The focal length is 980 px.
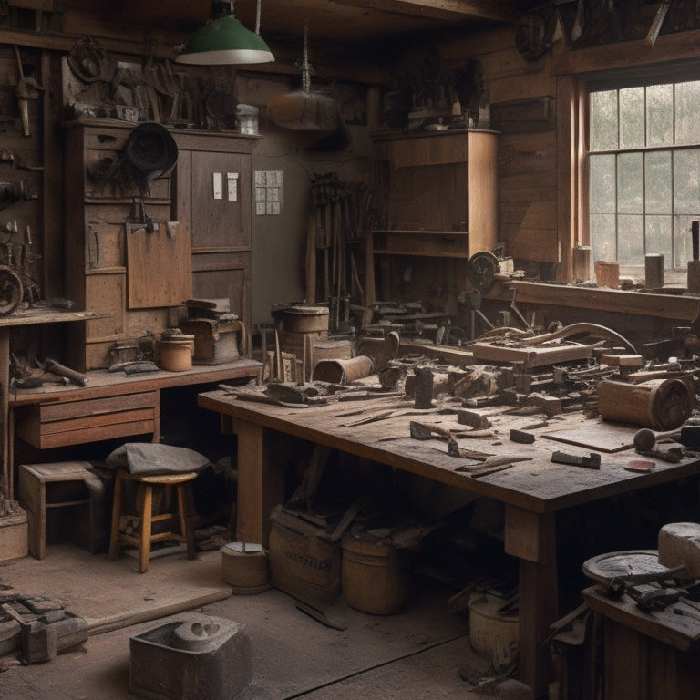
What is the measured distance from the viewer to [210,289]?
7.00m

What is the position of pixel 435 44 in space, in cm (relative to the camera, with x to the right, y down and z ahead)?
(66, -238, 765)

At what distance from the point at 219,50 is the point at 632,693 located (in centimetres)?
341

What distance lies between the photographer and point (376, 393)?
17.8 ft

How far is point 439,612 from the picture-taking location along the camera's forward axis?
4762 mm

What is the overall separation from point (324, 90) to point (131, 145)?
6.75 feet

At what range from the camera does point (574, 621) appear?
12.3 ft

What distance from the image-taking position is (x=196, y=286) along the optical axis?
6.92 m

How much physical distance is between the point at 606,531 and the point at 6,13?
15.5ft

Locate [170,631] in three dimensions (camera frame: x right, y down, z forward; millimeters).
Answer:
(-738, 1159, 4047)

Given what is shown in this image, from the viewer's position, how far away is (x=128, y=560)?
18.5ft

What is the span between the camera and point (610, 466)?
401 cm

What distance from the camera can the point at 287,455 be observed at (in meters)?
5.30

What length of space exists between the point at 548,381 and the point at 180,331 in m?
2.54

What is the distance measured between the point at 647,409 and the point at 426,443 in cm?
104

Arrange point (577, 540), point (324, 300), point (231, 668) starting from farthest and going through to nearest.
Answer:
point (324, 300), point (577, 540), point (231, 668)

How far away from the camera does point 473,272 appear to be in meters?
7.21

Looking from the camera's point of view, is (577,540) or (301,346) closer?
(577,540)

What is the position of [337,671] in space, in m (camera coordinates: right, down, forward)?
(-0.05, 1.36, 4.17)

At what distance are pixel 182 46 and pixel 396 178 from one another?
2075 mm

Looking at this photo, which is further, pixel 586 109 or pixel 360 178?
pixel 360 178

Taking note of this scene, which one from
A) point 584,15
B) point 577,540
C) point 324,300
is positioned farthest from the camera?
point 324,300
